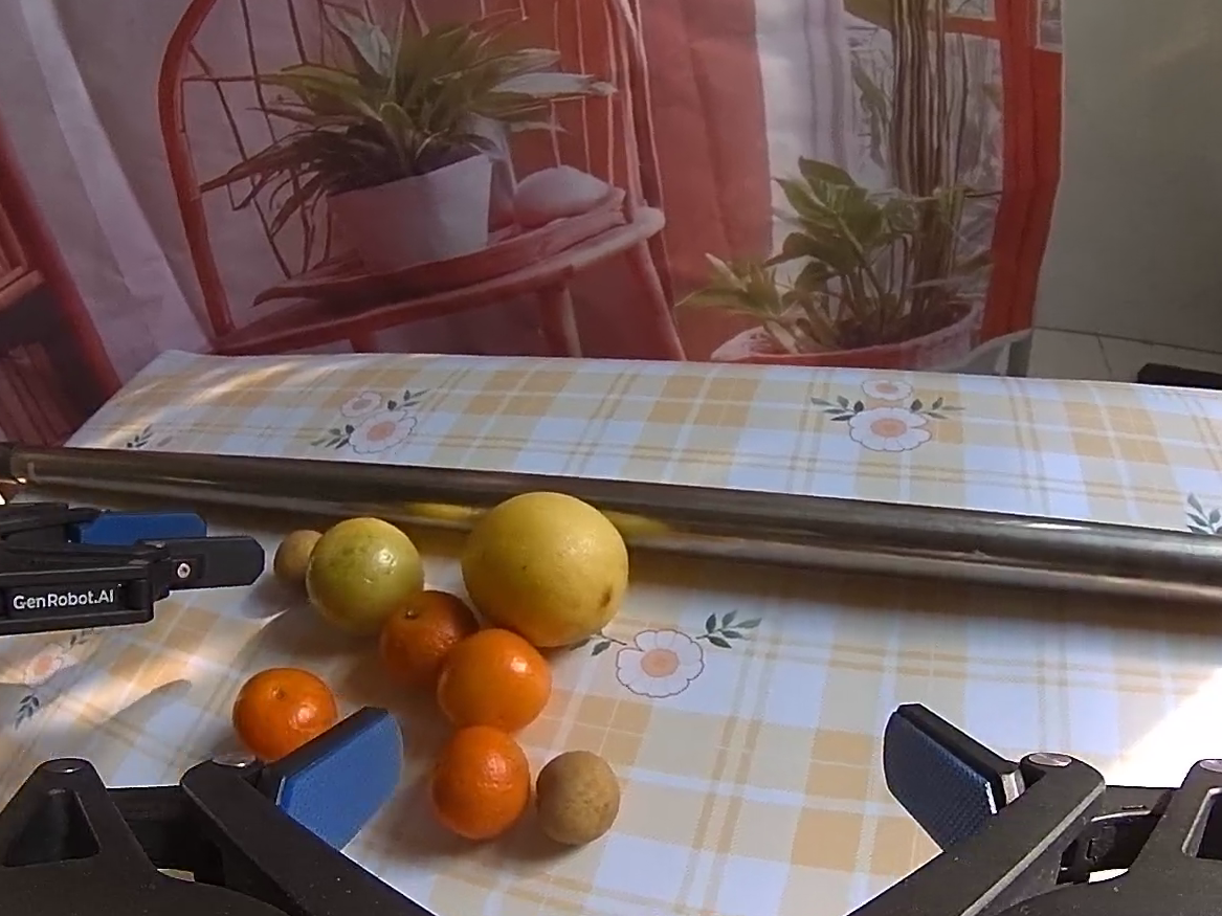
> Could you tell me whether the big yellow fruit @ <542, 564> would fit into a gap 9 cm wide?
Yes
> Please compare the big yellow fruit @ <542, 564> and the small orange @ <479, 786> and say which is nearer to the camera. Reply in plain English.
Pretty sure it's the small orange.
